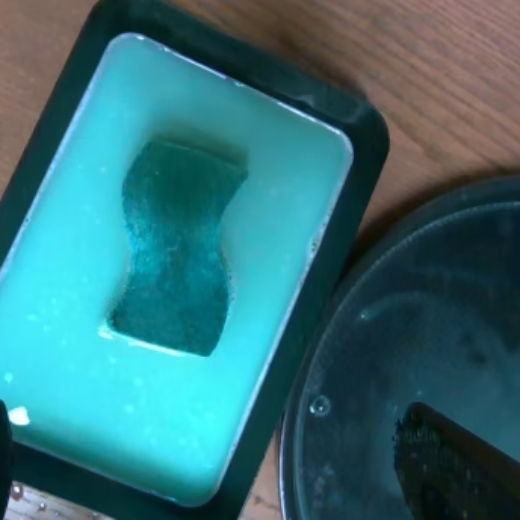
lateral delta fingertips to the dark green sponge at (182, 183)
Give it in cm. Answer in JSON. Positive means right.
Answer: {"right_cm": -1.3}
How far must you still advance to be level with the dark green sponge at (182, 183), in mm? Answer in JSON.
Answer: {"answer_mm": 200}
